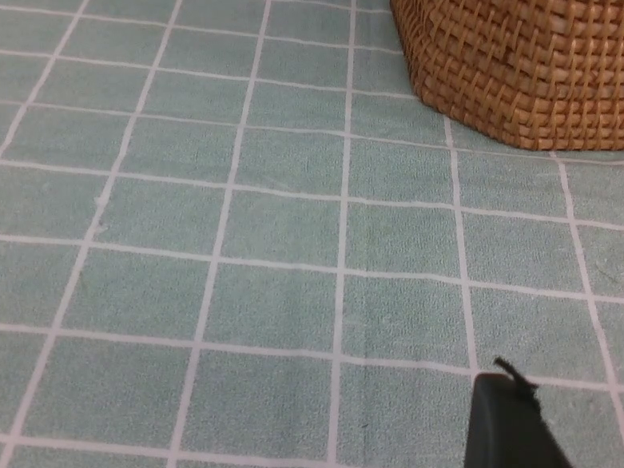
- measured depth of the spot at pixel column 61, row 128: 321 millimetres
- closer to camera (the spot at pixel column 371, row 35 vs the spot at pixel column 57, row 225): the spot at pixel column 57, row 225
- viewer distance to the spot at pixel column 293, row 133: 333 millimetres
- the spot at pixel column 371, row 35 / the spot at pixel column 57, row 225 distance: 209 millimetres
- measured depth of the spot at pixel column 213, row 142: 323 millimetres
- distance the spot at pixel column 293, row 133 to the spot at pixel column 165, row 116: 60 millimetres
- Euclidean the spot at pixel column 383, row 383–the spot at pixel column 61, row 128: 184 millimetres
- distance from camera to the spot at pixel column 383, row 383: 242 millimetres
